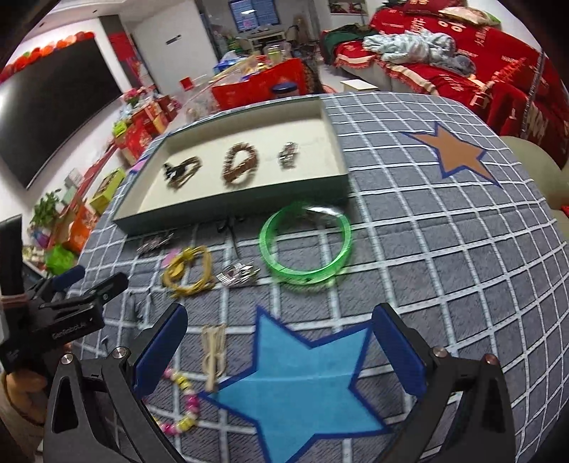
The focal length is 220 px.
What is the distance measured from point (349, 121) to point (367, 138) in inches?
2.36

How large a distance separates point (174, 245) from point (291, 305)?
5.71 inches

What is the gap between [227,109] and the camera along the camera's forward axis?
67.2cm

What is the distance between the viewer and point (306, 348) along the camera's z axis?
13.8 cm

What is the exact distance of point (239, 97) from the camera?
618 millimetres

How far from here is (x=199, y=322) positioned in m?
0.166

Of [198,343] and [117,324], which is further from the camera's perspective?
[117,324]

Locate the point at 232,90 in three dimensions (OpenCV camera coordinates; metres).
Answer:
(-0.156, -0.520, 0.605)

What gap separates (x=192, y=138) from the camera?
341 mm

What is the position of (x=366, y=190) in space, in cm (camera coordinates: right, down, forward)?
(8.8, -5.4, 20.4)

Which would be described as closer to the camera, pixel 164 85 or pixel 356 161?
pixel 356 161

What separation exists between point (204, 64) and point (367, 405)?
5061mm

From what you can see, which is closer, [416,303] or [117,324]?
[416,303]

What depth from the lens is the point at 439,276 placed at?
0.457 feet

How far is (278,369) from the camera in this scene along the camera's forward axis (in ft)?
0.440

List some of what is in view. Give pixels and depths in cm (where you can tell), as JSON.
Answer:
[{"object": "small silver clip", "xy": [238, 275], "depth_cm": 18.1}, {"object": "bead bracelet", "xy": [181, 402]}, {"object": "shallow tray", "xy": [228, 207], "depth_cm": 20.6}, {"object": "tan hair pin", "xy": [213, 351], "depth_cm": 14.8}, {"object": "green bangle", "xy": [306, 246]}, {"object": "yellow band", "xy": [189, 265]}]

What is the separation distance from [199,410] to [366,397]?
0.121 meters

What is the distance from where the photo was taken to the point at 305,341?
0.464 feet
